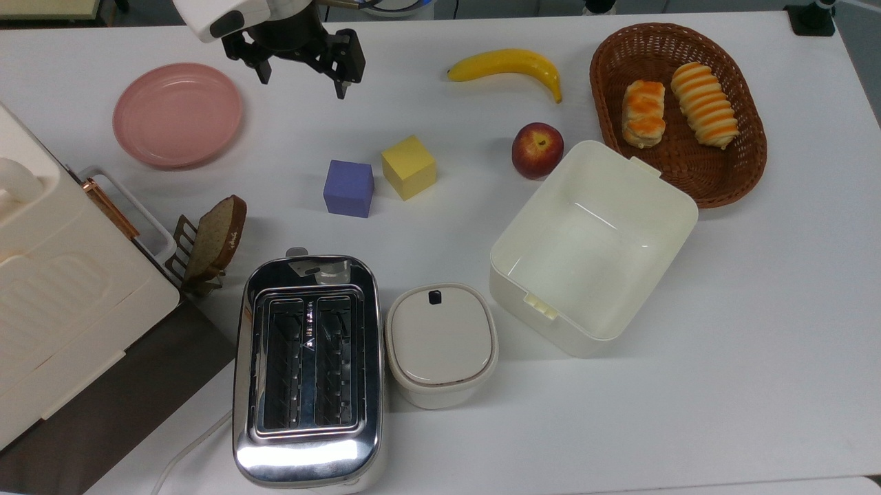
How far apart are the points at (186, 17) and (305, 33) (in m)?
0.113
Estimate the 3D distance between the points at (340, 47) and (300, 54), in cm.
4.5
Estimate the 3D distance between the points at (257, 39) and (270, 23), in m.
0.038
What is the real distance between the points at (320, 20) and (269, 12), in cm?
8.1
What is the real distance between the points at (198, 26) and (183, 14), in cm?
2.0
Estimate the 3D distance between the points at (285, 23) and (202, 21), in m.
0.078
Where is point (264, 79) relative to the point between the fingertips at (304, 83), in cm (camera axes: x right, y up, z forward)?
-4.5, 0.2, -1.0
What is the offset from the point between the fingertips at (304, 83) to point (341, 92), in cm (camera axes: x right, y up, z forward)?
4.7, -1.6, -1.9
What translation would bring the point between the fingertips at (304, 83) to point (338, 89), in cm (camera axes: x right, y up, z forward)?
4.5, -1.3, -2.5
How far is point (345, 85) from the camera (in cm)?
70.5
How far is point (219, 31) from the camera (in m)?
0.541
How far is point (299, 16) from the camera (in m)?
0.576
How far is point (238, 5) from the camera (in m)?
0.524
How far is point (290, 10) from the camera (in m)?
0.553
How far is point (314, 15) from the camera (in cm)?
60.0
